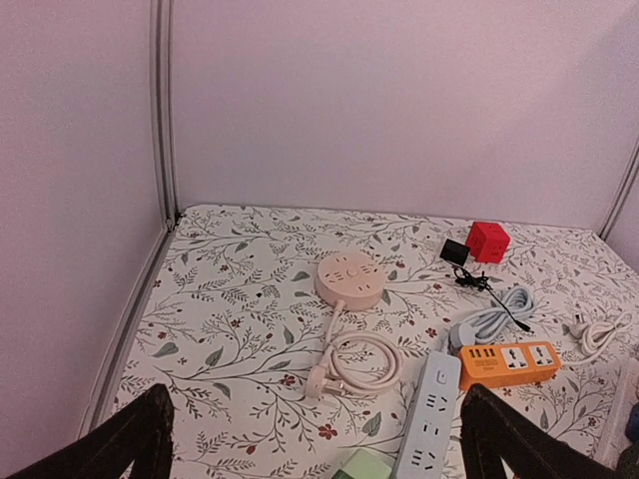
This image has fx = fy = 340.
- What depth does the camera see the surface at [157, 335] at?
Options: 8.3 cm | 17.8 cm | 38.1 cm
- 38.1 cm
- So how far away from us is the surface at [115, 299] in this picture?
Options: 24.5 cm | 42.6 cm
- 42.6 cm
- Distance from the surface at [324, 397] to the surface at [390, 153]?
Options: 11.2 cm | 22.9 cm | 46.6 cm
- 46.6 cm
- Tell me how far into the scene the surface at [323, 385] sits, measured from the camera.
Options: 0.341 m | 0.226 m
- 0.341 m
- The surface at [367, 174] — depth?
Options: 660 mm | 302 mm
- 660 mm
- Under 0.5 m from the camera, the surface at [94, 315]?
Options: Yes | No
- Yes
